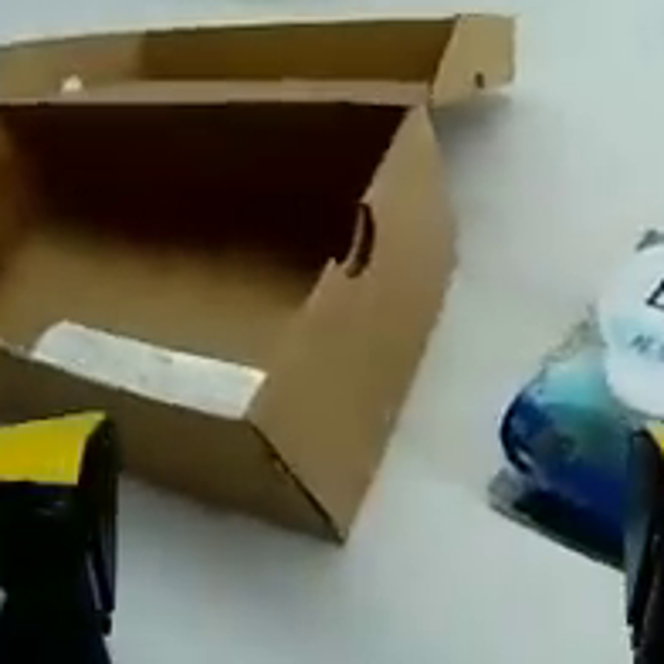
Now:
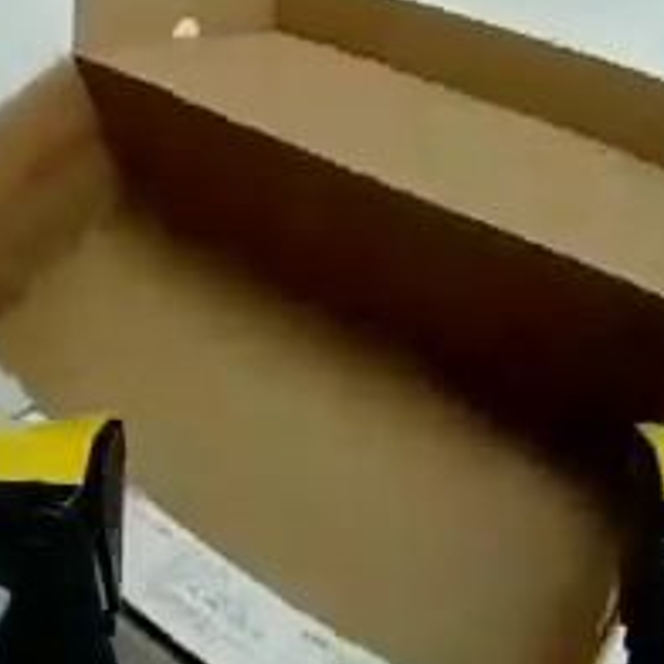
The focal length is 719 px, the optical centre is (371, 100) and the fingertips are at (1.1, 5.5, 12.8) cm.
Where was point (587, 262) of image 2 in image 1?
[317, 100]
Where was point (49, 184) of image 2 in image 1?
out of view
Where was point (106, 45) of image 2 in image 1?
[15, 96]
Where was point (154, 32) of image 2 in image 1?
[48, 89]
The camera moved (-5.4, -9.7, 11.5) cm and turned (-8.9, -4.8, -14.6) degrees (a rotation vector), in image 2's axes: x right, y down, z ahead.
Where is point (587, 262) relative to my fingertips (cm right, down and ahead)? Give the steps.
Match in image 1: (317, 100)
Lens distortion: noticeable, but triangulation still works here
Without the rotation = (317, 100) rotated by (8.9, 4.8, 14.6) degrees = (393, -17)
Shift in y = -17 - 262 = -279 px
Pixels from centre = -17 - 100 = -117 px
Depth = (focal length * move down - pixels from centre * move ahead) / shift = (719 * (-9.7) - (-117) * 11.5) / (-279) = (-6974.3 - (-1345.5)) / (-279) = -5628.8 / (-279) = 20.2 cm
Right of the camera ~ 6.4 cm
Down from the camera ~ 4.8 cm
Offset = (right, down, depth) - fingertips = (6.4, 4.8, 20.2) - (1.1, 5.5, 12.8) = (5.3, -0.7, 7.4) cm
Between the fingers? no
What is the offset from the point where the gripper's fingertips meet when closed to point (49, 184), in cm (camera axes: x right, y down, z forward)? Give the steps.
Match in image 1: out of view, so can't triangulate
Depth ~ 30.9 cm
Right of the camera ~ -15.0 cm
Down from the camera ~ 3.9 cm
Offset = (right, down, depth) - fingertips = (-15.0, 3.9, 30.9) - (1.1, 5.5, 12.8) = (-16.1, -1.6, 18.1) cm
Between the fingers? no
